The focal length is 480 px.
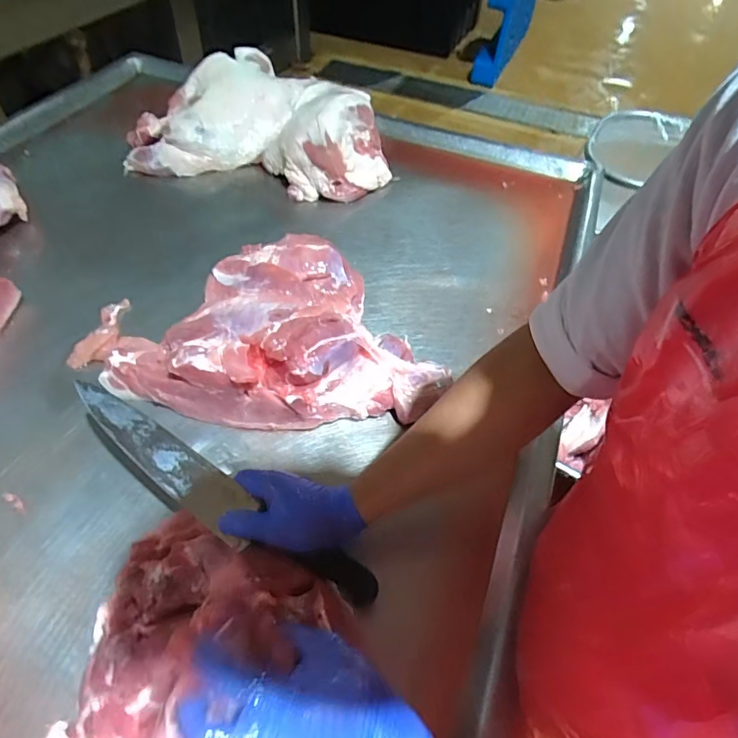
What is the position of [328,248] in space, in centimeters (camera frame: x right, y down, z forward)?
(-5.9, -17.6, 70.9)

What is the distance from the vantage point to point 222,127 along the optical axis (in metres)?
0.907

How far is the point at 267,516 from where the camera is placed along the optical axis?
448 millimetres

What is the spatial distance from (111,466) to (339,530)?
0.962 feet

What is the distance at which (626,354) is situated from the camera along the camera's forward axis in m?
0.330

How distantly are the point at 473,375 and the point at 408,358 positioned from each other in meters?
0.228

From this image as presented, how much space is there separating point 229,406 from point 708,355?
48.2 cm

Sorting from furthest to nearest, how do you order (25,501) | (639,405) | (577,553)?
(25,501) > (577,553) > (639,405)

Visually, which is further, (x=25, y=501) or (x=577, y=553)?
(x=25, y=501)

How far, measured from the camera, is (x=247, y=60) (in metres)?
0.998

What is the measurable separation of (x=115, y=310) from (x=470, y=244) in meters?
0.574

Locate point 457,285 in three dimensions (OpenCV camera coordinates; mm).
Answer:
(141, -133, 770)

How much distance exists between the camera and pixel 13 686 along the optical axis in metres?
0.427

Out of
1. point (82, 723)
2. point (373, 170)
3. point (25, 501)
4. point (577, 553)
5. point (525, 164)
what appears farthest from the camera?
point (525, 164)

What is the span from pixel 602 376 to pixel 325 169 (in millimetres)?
655

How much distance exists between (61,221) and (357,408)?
23.57 inches

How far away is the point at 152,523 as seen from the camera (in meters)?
0.519

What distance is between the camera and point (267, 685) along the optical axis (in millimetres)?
304

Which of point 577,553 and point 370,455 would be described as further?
point 370,455

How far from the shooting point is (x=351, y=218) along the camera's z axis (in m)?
0.862

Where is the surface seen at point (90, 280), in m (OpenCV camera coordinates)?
(-0.406, -0.129, 0.704)

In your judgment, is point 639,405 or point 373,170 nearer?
point 639,405

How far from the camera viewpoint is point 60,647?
44.6 cm
